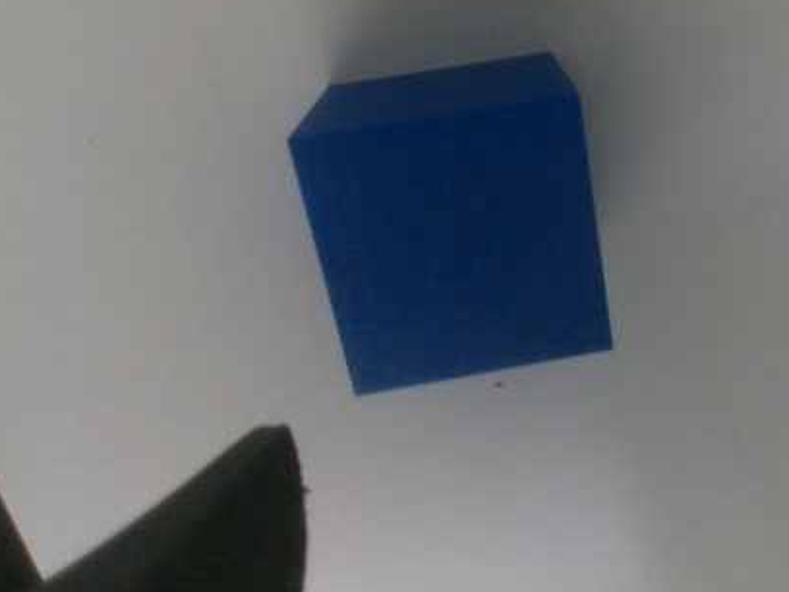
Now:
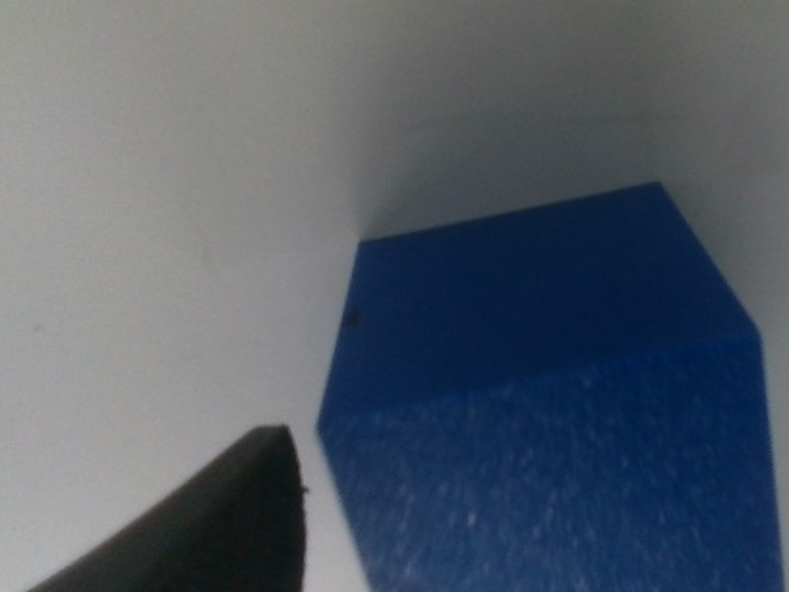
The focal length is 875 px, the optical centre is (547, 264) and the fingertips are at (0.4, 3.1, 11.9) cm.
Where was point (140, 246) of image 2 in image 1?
[170, 81]
